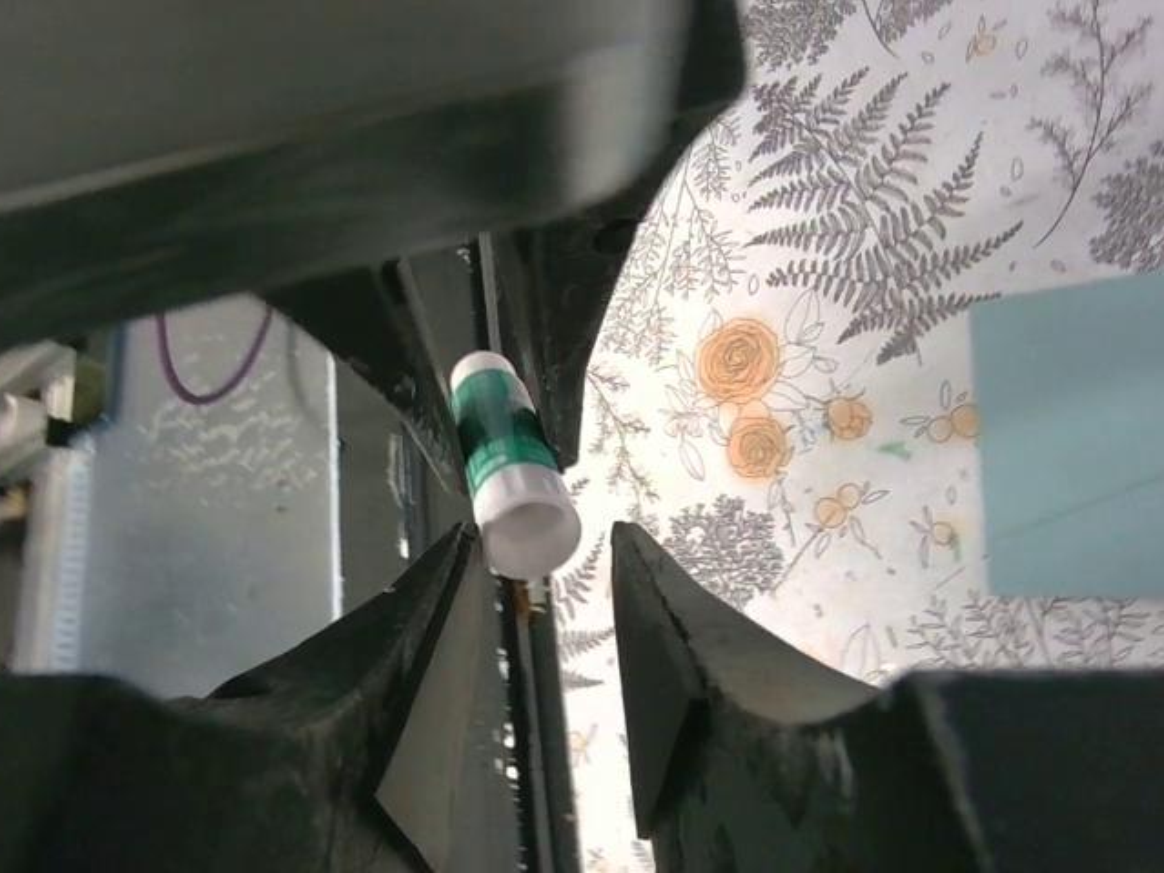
object width the glue stick at x=523, y=507: 0.7in
camera range to the glue stick at x=523, y=507: 5.9in
